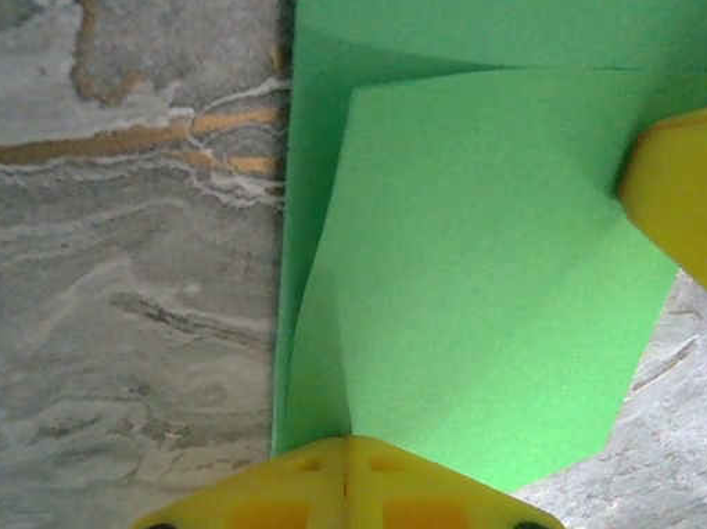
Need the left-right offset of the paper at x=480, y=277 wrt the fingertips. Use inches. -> 0.9 right
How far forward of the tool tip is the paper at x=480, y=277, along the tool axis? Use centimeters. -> 1.1
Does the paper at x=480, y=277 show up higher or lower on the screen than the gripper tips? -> higher
